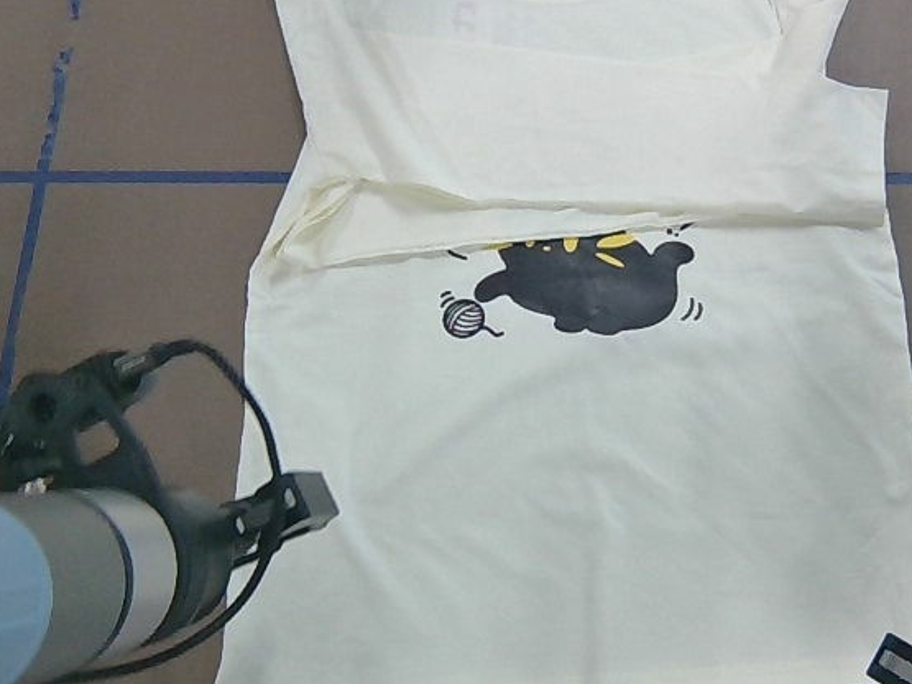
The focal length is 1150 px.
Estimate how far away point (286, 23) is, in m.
0.942
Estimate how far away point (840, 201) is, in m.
0.877
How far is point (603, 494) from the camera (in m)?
0.812
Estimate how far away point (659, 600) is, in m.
0.786
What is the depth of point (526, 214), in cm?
88.6
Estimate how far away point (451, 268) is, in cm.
87.0
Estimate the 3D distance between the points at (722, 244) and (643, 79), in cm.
15.7
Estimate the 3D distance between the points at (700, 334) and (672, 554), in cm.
16.3
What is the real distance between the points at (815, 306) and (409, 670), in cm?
38.8
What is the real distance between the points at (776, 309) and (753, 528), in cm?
16.6
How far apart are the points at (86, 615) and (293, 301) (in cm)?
43.5
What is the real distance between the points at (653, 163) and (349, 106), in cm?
24.3
